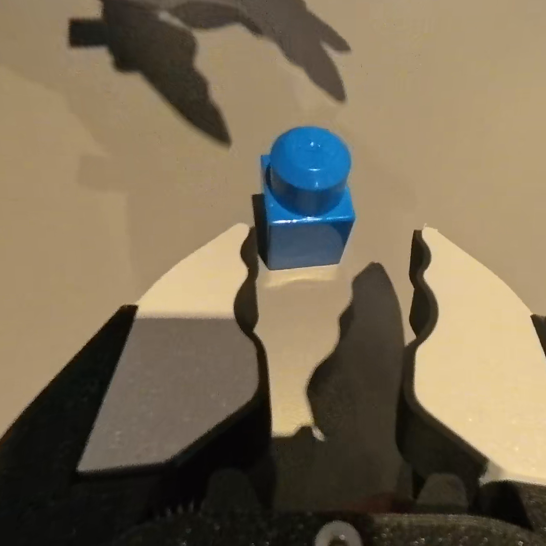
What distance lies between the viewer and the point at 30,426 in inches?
2.88

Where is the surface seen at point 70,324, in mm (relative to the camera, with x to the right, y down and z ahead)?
(-72, 18, 170)

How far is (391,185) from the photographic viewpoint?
0.648 ft

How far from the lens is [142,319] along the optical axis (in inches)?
3.59

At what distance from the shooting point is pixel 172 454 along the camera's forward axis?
0.07m

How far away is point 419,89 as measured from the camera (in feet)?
0.74

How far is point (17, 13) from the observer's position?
0.786ft

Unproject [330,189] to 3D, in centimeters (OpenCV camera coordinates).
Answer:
(2.0, -2.7, 13.3)

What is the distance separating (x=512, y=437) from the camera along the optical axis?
0.199ft

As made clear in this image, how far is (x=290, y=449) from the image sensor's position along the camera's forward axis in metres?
0.15

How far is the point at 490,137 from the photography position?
0.693 ft

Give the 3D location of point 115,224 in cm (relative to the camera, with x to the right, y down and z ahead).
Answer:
(-6.3, -2.1, 18.8)
